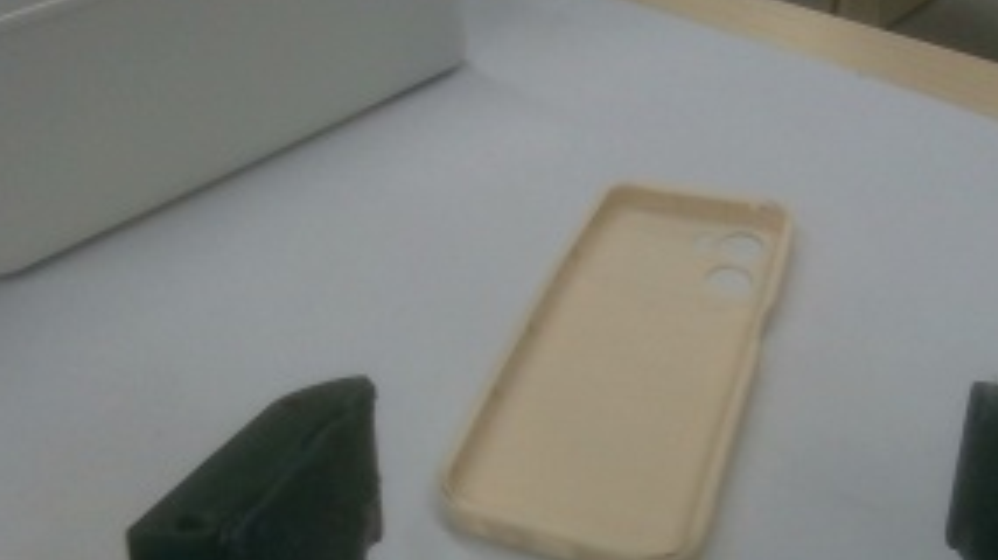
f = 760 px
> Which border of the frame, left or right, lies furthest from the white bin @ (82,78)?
right
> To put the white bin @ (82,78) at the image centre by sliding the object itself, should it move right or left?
right
